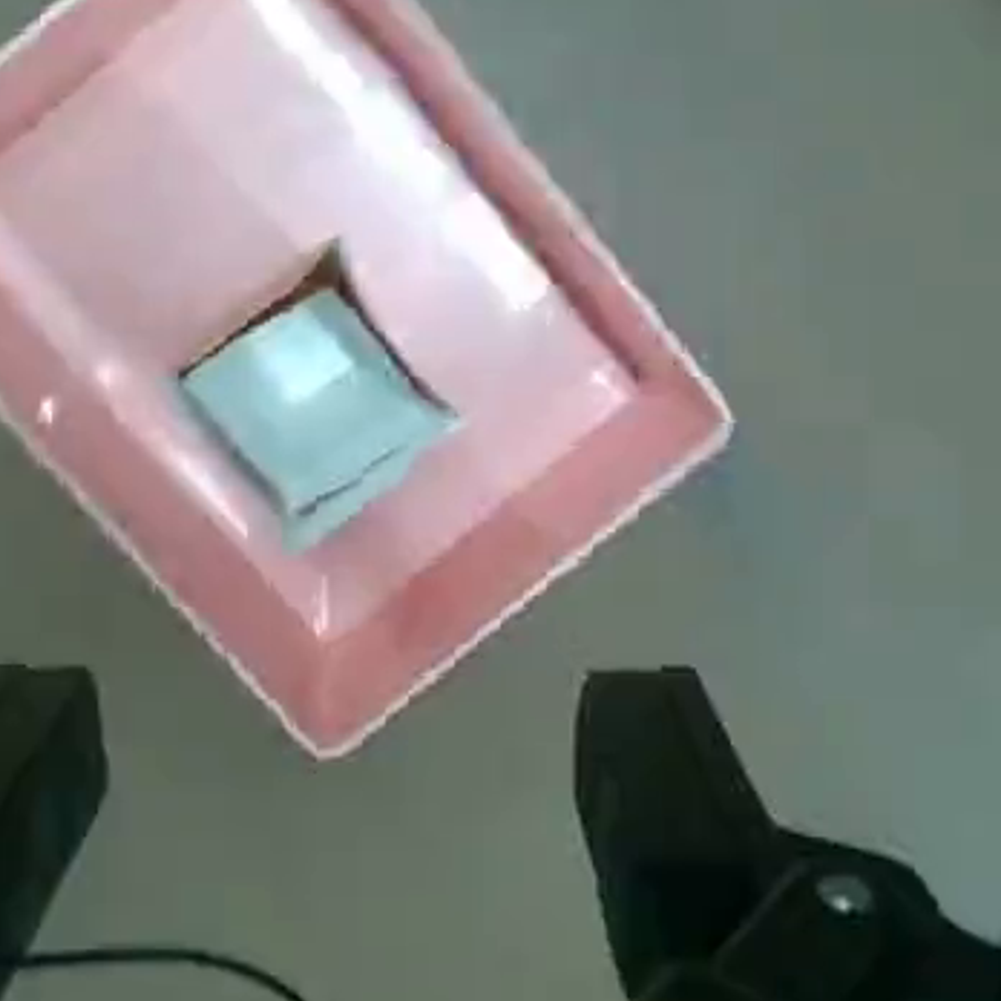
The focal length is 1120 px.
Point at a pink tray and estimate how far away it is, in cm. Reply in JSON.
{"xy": [136, 171], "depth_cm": 54.8}
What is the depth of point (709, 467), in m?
0.592
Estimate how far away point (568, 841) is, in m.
0.611
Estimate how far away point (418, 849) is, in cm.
60.7
